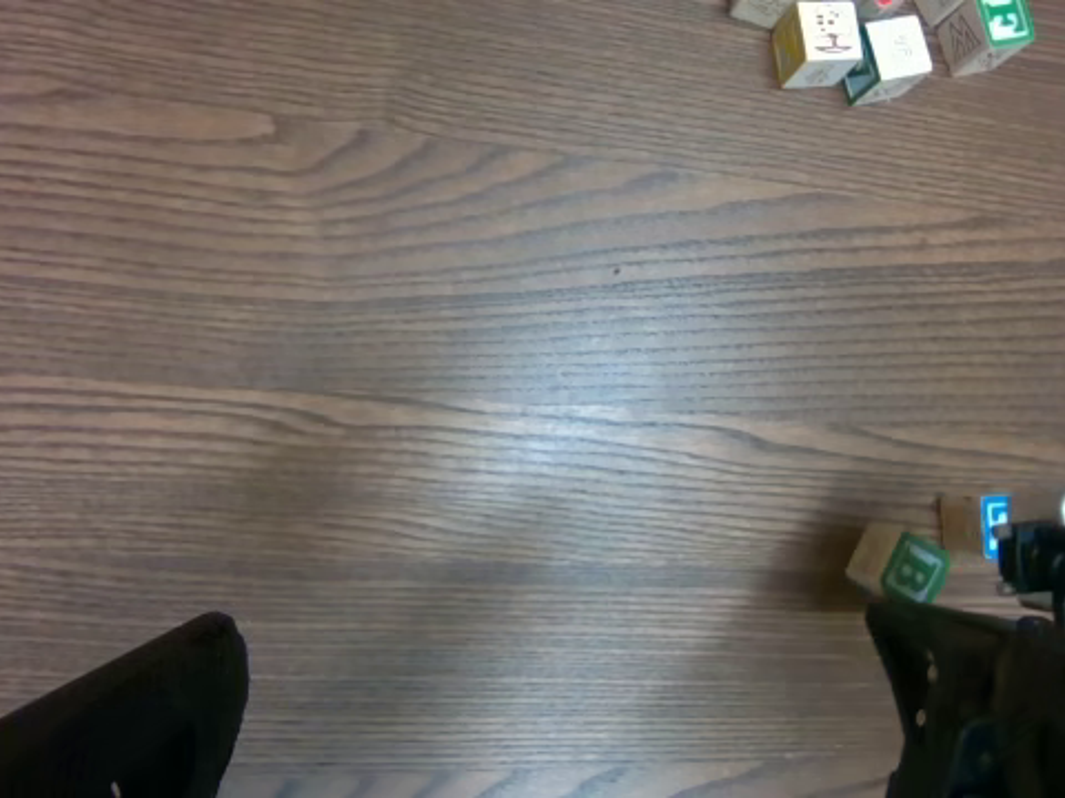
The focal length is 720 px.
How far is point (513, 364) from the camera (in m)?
0.331
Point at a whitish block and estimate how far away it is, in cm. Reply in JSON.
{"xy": [986, 34], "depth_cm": 36.3}
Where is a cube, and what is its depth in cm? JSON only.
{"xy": [817, 45], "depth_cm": 34.2}
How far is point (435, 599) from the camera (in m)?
0.316
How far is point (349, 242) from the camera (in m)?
0.319
